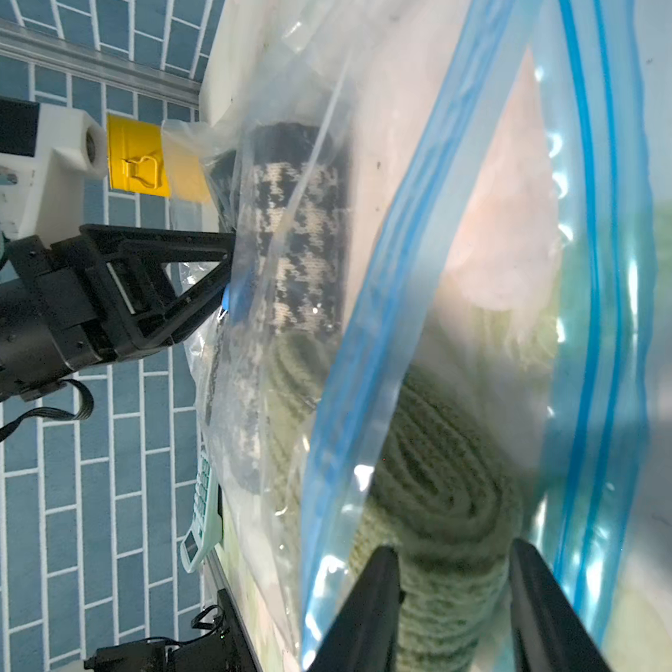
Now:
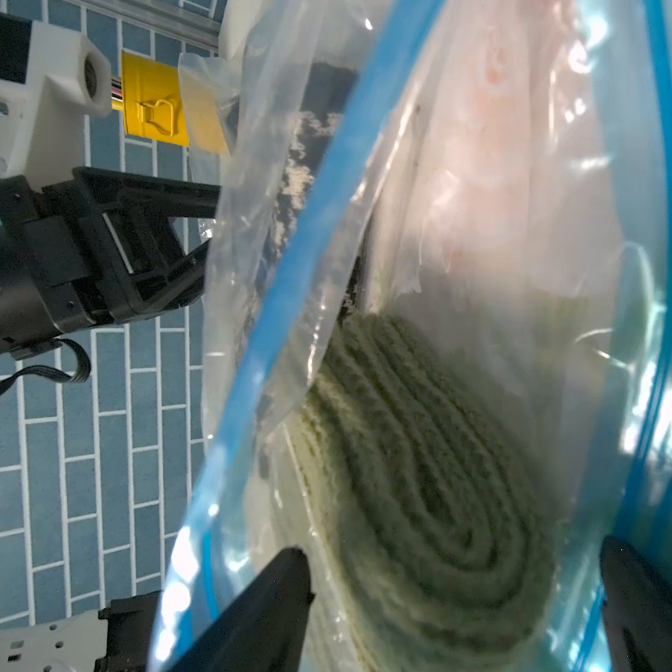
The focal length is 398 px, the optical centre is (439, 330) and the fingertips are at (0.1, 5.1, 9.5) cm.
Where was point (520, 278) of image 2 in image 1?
[460, 298]
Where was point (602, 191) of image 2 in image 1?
[516, 227]
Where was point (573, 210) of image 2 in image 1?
[494, 243]
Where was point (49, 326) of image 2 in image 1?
[59, 365]
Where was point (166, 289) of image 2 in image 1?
[164, 325]
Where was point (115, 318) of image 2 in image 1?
[119, 354]
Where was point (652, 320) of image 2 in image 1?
[555, 323]
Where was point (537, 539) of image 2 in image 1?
[507, 494]
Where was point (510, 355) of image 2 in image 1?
[458, 360]
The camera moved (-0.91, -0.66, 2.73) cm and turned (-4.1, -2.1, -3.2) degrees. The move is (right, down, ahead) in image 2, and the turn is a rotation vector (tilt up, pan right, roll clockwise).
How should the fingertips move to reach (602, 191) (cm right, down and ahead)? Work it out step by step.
In image 1: (516, 227)
Lens distortion: small
With the camera's turn undone = (516, 227) rotated by (4.1, 2.1, 3.2) degrees = (540, 200)
Disparity in x = 540 - 602 = -62 px
Pixels from centre = 540 - 439 = 101 px
Depth = (focal length * move right - pixels from centre * move ahead) / disparity = (398 * (-0.91) - 101 * 2.73) / (-62) = (-362.18 - 275.73) / (-62) = -637.91 / (-62) = 10.3 cm
Right of the camera ~ 4.2 cm
Down from the camera ~ -3.4 cm
Offset = (right, down, depth) - fingertips = (4.2, -3.4, 10.3) - (0.1, 5.1, 9.5) = (4.1, -8.5, 0.8) cm
Between the fingers? no
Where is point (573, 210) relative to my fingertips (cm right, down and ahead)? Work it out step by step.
In image 1: (494, 243)
Lens distortion: small
With the camera's turn undone = (494, 243) rotated by (4.1, 2.1, 3.2) degrees = (516, 216)
Disparity in x = 516 - 573 = -57 px
Pixels from centre = 516 - 439 = 77 px
Depth = (focal length * move right - pixels from centre * move ahead) / disparity = (398 * (-0.91) - 77 * 2.73) / (-57) = (-362.18 - 210.21) / (-57) = -572.39 / (-57) = 10.0 cm
Right of the camera ~ 3.4 cm
Down from the camera ~ -2.8 cm
Offset = (right, down, depth) - fingertips = (3.4, -2.8, 10.0) - (0.1, 5.1, 9.5) = (3.3, -7.9, 0.5) cm
Between the fingers? no
